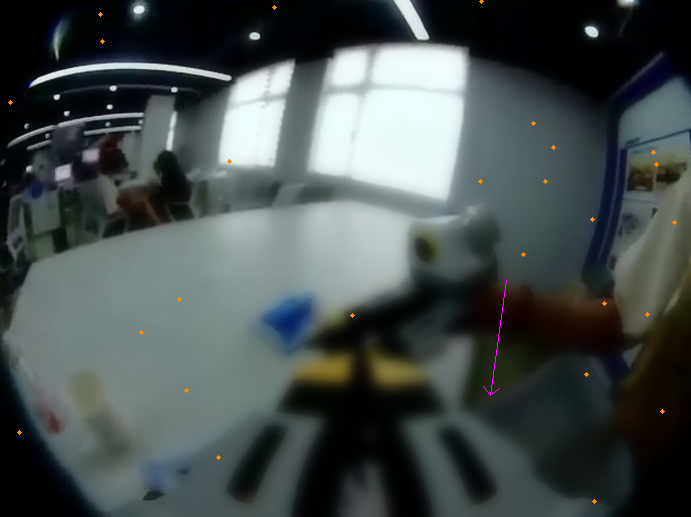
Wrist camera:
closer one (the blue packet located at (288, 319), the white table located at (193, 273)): the blue packet
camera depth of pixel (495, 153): 1731 mm
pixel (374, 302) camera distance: 231 mm
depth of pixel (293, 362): 342 mm
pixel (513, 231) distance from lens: 1816 mm
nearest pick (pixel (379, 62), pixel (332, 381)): pixel (332, 381)
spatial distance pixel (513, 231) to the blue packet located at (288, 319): 2214 mm
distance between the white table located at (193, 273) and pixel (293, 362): 384 mm
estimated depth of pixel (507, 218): 1820 mm
